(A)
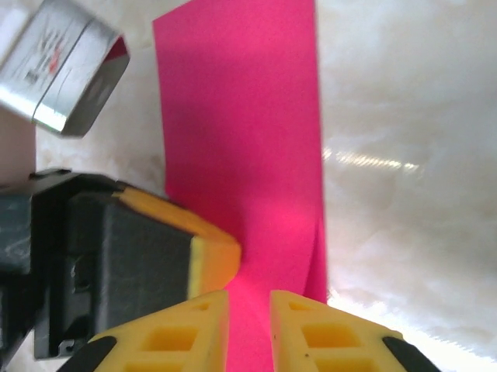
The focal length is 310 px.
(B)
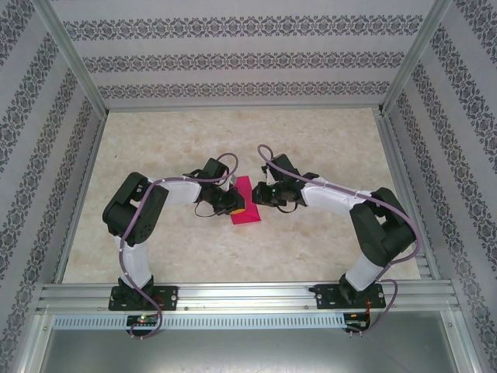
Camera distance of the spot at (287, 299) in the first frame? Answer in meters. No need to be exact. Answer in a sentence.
The range from the camera to the spot at (287, 299) in the first frame is 0.08 metres.
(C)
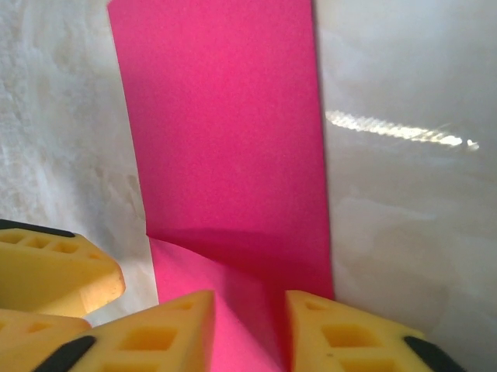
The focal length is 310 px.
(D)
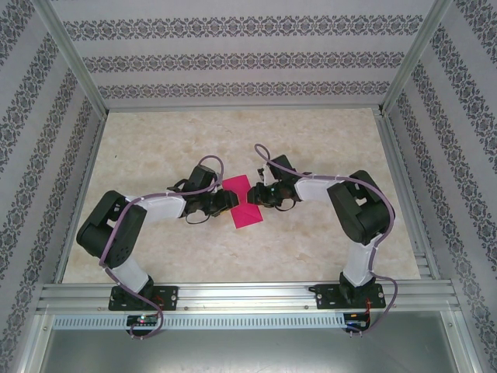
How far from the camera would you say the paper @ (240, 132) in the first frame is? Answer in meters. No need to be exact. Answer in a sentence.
The estimated depth of the paper @ (240, 132) in the first frame from the camera is 0.15 metres.
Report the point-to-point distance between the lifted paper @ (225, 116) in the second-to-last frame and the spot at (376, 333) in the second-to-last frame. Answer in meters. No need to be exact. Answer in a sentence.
Going straight from the lifted paper @ (225, 116) in the second-to-last frame to the spot at (376, 333) in the second-to-last frame covers 0.07 metres.
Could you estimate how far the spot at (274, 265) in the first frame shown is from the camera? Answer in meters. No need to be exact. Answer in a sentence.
The spot at (274, 265) in the first frame shown appears at a camera distance of 0.15 metres.
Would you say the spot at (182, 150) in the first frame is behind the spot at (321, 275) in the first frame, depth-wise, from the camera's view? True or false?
true
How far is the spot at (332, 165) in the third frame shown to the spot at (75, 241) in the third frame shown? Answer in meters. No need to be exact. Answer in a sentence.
A string stretched from the spot at (332, 165) in the third frame shown to the spot at (75, 241) in the third frame shown would measure 0.12 metres.
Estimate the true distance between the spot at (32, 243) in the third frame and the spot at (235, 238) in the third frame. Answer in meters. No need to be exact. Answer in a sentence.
From the spot at (32, 243) in the third frame to the spot at (235, 238) in the third frame it is 0.09 metres.
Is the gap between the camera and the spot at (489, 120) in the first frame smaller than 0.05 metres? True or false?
false
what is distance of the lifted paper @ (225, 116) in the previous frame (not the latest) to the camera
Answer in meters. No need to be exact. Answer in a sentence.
The estimated depth of the lifted paper @ (225, 116) in the previous frame (not the latest) from the camera is 0.10 metres.
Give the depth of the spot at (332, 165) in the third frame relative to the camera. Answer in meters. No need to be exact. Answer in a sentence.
The spot at (332, 165) in the third frame sits 0.08 metres from the camera.
